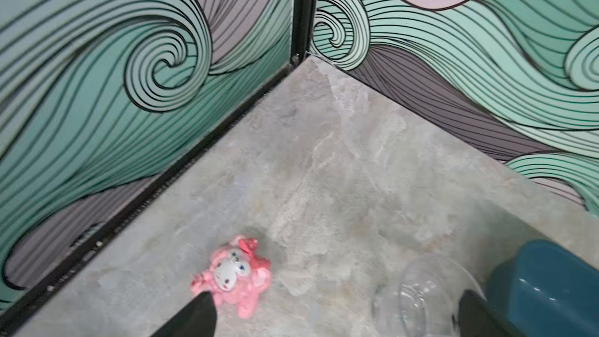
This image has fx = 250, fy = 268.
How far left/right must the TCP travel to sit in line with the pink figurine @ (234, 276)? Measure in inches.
3.7 in left or so.

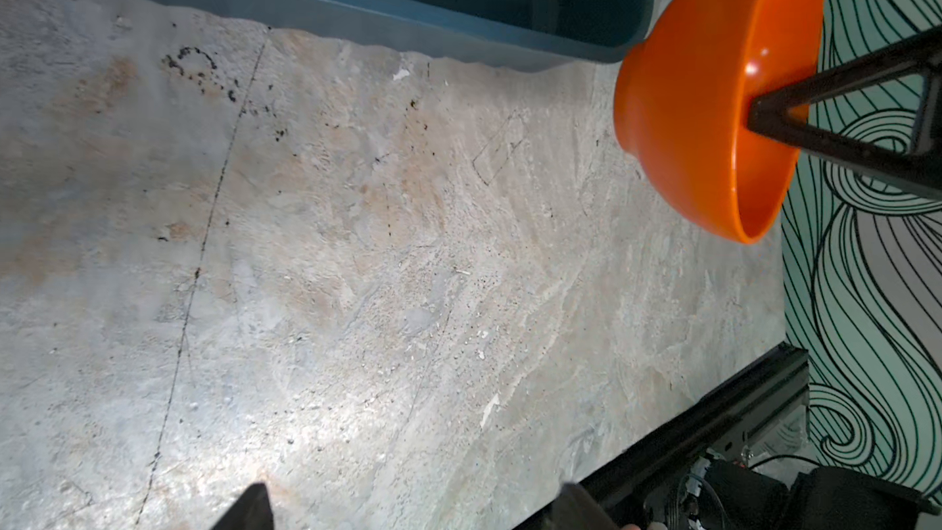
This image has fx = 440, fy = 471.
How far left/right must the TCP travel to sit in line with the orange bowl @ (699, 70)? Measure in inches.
4.1 in right or so.

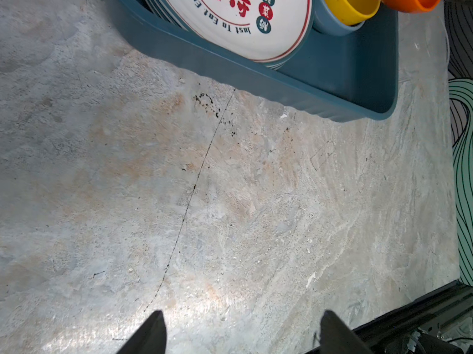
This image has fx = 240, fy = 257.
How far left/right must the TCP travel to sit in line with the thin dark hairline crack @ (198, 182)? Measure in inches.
1.7 in left or so.

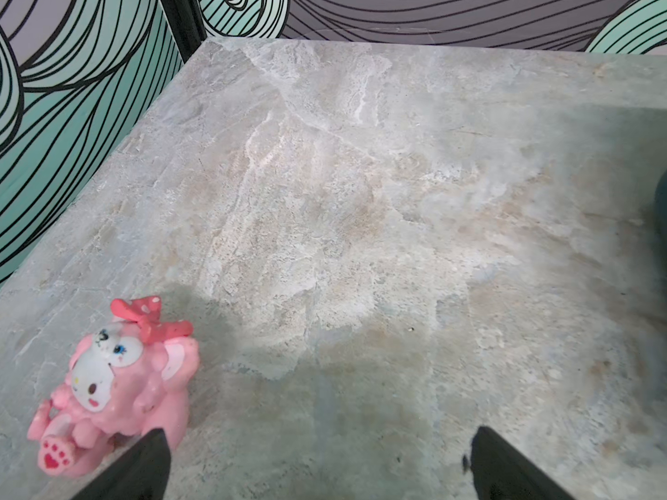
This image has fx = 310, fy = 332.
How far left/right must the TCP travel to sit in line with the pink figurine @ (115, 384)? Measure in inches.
3.1 in left or so.

